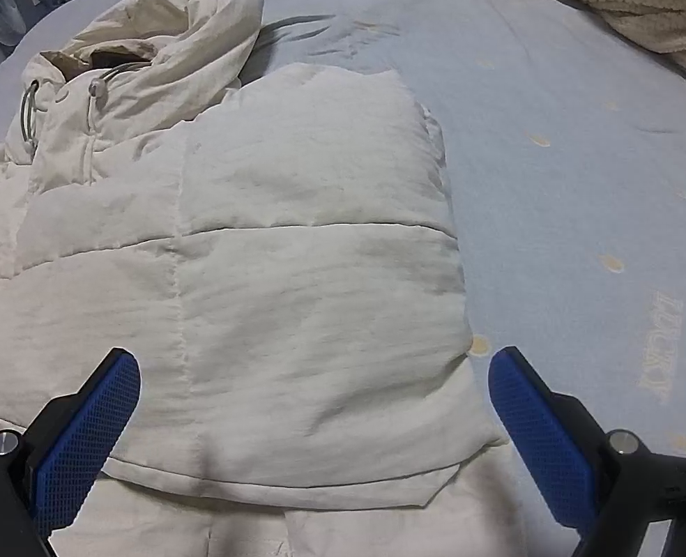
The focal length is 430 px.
### What's the range from the camera to the pale blue bed at (595,162)? Report lengths in cm.
27.6

### What distance separates the point at (131,102) from the camera? Report lengths in cm.
28.2

### If you measured from the camera, would the point at (457,49) or the point at (166,309) be closer?
point at (166,309)

